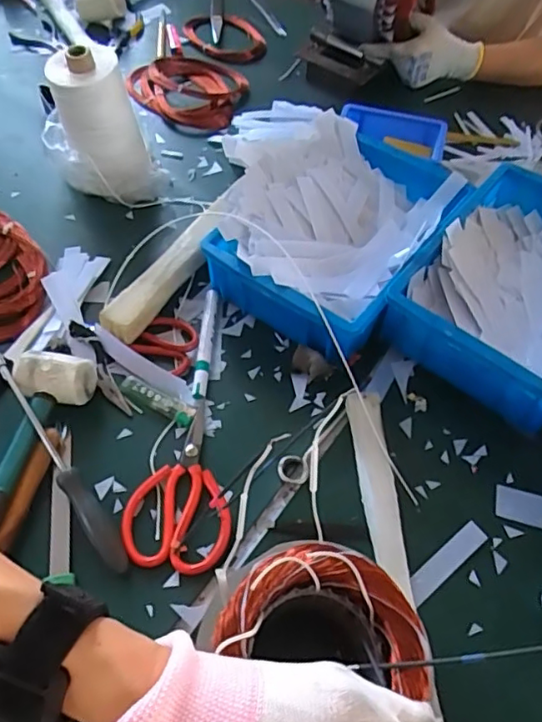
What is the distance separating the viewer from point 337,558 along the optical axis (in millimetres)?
374

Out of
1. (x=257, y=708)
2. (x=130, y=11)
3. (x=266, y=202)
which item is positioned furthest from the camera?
(x=130, y=11)

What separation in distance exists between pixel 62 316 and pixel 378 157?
424 millimetres

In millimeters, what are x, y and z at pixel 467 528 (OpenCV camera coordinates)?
(177, 150, 520)

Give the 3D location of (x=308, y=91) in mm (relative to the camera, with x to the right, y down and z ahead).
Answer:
(60, -438, 938)

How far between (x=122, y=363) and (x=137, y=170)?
0.891 ft

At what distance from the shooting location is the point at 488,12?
0.971m

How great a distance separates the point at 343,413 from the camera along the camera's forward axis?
587mm

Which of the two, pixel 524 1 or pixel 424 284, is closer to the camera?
pixel 424 284

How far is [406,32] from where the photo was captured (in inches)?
34.32

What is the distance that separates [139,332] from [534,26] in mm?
890

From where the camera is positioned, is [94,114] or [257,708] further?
[94,114]

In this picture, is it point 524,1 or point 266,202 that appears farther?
point 524,1

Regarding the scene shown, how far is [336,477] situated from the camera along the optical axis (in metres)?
0.555

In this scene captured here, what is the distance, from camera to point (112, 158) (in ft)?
2.340

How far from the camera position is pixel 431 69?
906 millimetres

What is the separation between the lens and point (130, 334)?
612 mm

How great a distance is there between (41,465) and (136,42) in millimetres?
774

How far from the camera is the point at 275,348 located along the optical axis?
64.0cm

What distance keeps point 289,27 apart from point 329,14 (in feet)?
0.453

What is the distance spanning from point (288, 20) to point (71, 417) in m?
0.853

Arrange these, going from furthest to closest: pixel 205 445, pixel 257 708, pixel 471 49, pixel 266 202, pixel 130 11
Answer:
pixel 130 11 > pixel 471 49 > pixel 266 202 > pixel 205 445 > pixel 257 708

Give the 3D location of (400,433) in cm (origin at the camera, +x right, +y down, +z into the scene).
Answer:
(13.0, 7.2, 57.8)
